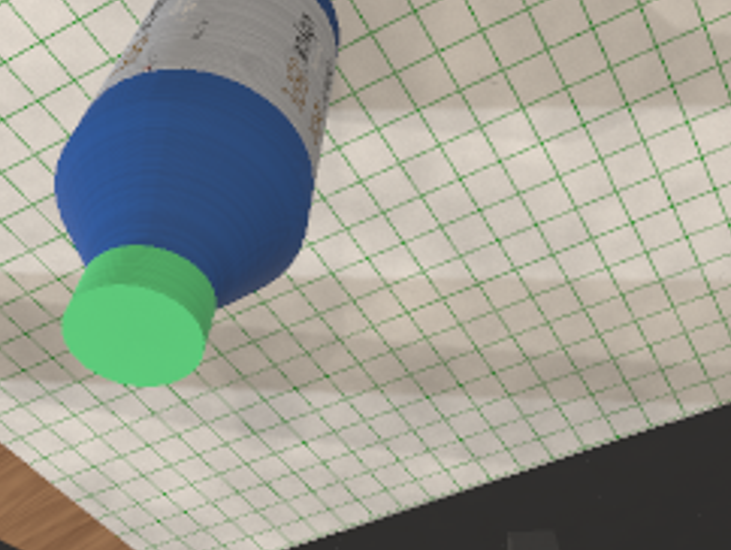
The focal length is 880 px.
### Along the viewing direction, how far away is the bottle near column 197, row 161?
20.4 cm

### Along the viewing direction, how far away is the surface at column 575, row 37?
30.5 cm

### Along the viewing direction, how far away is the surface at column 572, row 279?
37.7 cm

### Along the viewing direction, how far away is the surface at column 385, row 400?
43.1 cm

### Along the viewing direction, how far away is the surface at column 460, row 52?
31.1 cm

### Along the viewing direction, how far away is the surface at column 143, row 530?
50.8 cm

